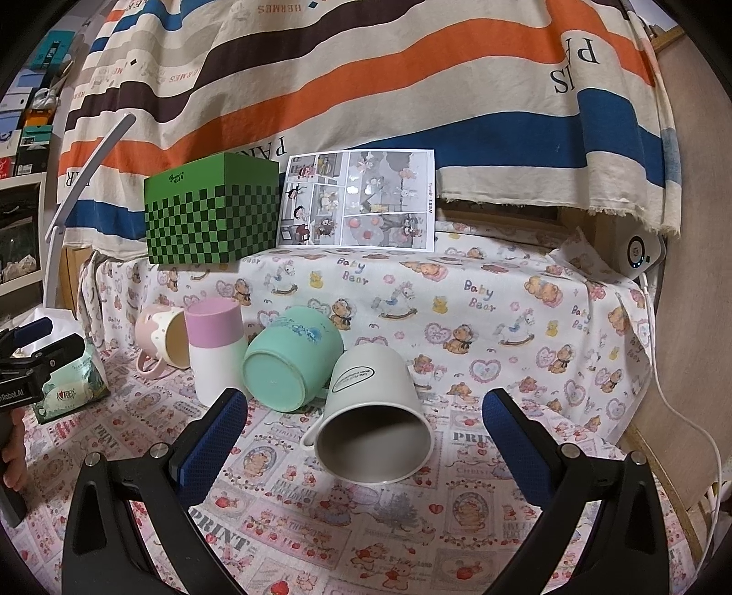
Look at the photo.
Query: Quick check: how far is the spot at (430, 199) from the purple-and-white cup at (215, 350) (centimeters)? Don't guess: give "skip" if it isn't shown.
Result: 32.7 cm.
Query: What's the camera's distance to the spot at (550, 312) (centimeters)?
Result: 25.2 cm.
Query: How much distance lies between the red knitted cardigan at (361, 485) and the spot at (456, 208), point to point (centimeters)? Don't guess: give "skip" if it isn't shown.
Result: skip
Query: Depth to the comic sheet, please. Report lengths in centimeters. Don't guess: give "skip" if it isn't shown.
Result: 37.6 cm.
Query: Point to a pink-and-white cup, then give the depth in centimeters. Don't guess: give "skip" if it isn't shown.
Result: (165, 336), 28.9 cm
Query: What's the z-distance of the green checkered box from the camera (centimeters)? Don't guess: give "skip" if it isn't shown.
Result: 28.0 cm.
